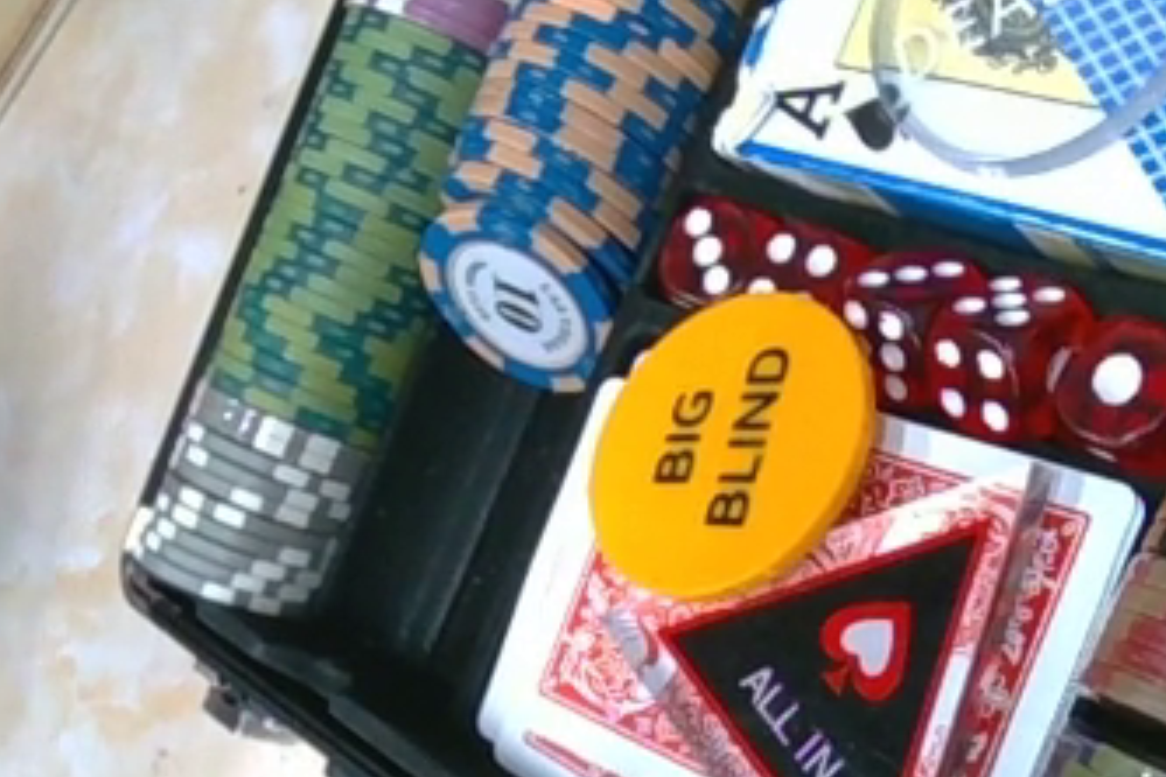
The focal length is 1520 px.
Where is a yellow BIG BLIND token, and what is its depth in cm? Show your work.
Pixel: (737, 435)
Opposite edges: (661, 591), (808, 297)
Span in the image = sqrt((808 - 661)^2 + (591 - 297)^2) = 329 px
True span ≈ 4.8 cm
Distance = focal length * true span / span in the image = 1520 * 4.8 / 329 = 22.2 cm
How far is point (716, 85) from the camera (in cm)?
24.7
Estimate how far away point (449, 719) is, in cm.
25.8
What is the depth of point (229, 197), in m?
0.370
